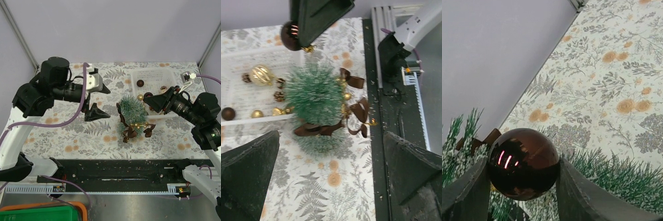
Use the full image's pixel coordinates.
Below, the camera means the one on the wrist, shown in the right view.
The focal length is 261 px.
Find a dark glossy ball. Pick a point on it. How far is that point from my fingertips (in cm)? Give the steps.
Where the fingertips would meet: at (521, 164), depth ~ 14.9 cm
Dark glossy ball: at (522, 162), depth ~ 11.9 cm
Forward = object depth - fingertip depth = 11.9 - 14.9 = -3.0 cm
Right of the fingertips ~ 0.1 cm
Down from the fingertips ~ -0.5 cm
Straight-line distance = sqrt(forward**2 + right**2 + down**2) = sqrt((-3.0)**2 + 0.1**2 + (-0.5)**2) = 3.0 cm
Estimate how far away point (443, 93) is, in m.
0.829
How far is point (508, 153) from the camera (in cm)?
12.1
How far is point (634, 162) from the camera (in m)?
0.512
